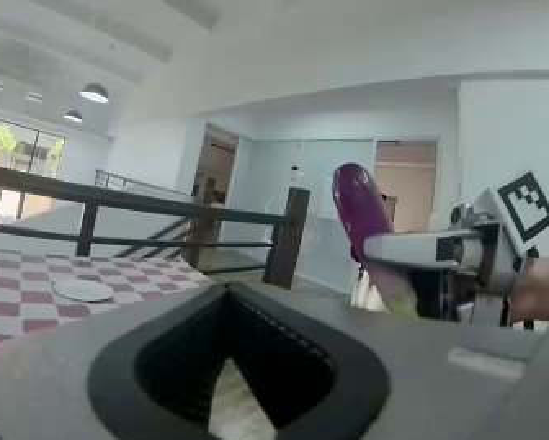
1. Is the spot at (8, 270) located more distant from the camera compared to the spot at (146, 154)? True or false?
false
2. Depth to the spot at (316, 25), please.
It's 7.0 ft away.
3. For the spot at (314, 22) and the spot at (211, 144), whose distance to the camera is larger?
The spot at (211, 144) is further.
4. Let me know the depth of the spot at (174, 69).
It's about 12.2 ft away.
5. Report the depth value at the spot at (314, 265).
13.9 ft from the camera.
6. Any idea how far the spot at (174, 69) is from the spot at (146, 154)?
The distance is about 6.0 ft.
